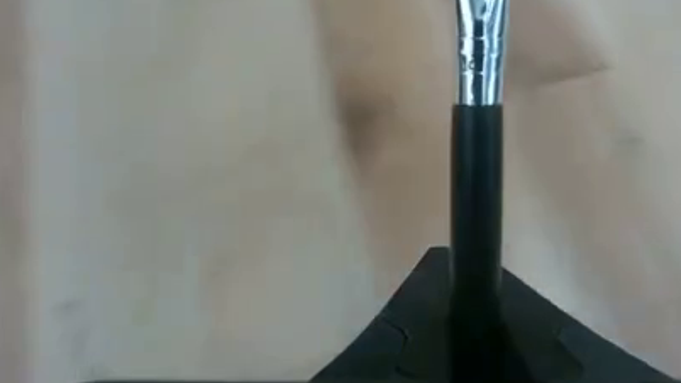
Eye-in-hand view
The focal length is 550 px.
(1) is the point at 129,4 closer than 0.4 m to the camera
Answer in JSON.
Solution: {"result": true}
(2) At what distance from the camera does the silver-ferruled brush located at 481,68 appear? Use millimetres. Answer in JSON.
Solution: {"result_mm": 75}
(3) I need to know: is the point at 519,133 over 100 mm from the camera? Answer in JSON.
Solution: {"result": true}
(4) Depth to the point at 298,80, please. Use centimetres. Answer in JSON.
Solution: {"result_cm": 16.4}
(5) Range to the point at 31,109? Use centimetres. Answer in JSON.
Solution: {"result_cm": 17.0}
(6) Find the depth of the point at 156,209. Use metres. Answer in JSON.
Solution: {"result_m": 0.155}
